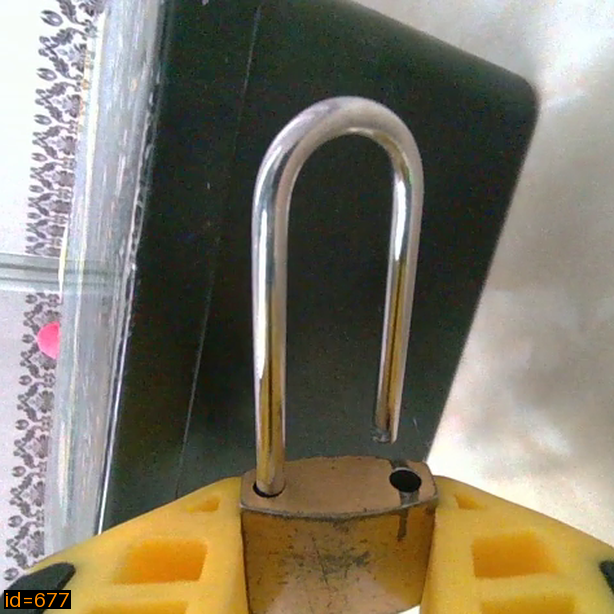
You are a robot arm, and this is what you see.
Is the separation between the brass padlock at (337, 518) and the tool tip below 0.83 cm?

No.

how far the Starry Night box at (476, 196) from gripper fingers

It's 7.7 cm.

